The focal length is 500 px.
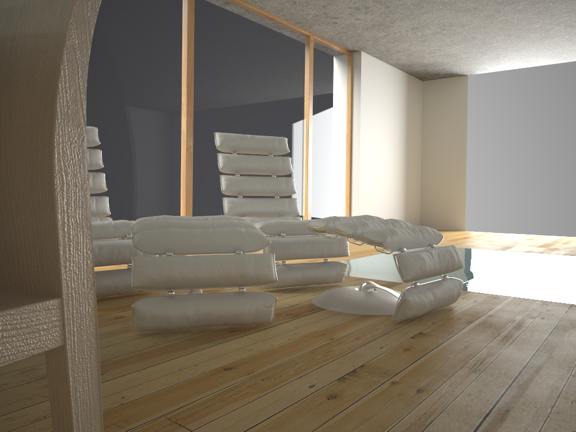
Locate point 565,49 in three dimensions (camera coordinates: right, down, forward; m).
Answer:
(3.55, -1.94, 6.39)

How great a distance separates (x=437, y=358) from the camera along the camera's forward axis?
168 centimetres

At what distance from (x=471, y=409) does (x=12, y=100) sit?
4.09ft

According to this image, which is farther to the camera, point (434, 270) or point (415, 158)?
point (415, 158)

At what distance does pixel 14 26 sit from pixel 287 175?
16.6 ft

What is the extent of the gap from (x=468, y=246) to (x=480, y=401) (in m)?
4.43

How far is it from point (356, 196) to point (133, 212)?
3428 mm

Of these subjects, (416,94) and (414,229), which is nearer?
(414,229)

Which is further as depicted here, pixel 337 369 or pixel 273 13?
pixel 273 13

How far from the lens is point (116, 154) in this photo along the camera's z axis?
3.83 meters

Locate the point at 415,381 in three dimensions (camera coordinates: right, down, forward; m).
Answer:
(0.38, 0.53, 1.47)

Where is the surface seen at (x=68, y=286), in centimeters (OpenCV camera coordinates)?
(-23, 9, 51)

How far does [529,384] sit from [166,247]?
53.4 inches

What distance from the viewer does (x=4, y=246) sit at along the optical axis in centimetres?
54

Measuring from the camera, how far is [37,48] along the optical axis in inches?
20.4

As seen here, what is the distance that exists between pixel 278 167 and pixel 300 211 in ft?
7.54

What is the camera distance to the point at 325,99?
20.3 feet

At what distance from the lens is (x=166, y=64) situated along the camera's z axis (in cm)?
420

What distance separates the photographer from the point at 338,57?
252 inches

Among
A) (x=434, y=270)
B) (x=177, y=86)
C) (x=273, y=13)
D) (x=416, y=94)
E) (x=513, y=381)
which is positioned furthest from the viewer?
(x=416, y=94)

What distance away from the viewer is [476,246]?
17.9 ft

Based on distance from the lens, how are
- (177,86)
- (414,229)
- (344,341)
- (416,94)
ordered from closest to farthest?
(344,341) → (414,229) → (177,86) → (416,94)

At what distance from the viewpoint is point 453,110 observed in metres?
7.97
